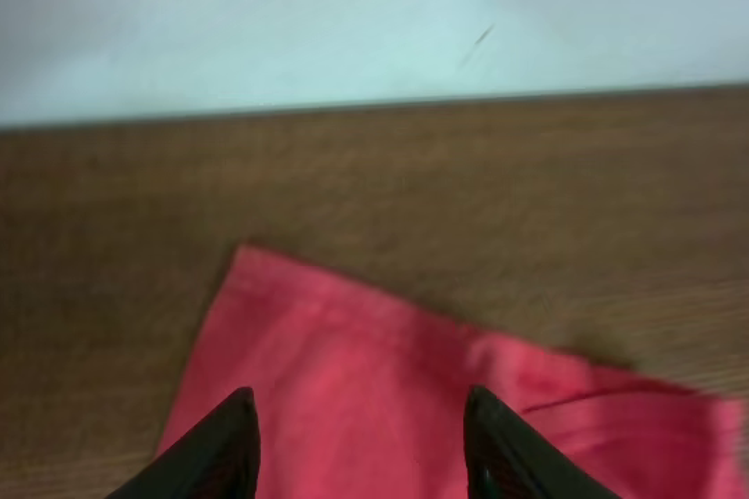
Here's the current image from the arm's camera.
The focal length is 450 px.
does the gripper's pointing line pass within 0.54 in of the red sleeve seen at column 377, row 374
A: Yes
B: No
B
What's the approach-axis offset to the red sleeve seen at column 377, row 374 from the fingertips?
A: 2.9 in
B: 1.8 in
B
